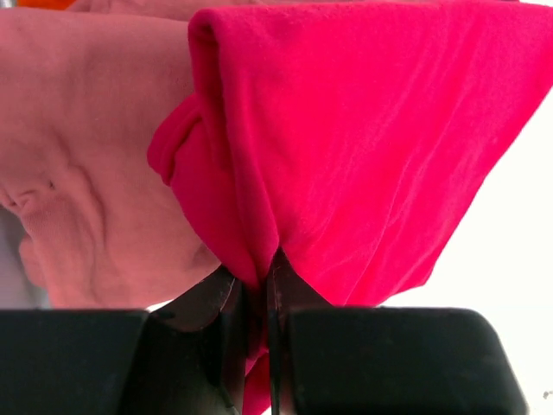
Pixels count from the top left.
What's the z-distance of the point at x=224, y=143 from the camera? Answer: 11.9 cm
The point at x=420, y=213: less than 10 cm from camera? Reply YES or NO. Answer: NO
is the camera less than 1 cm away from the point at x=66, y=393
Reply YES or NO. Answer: NO
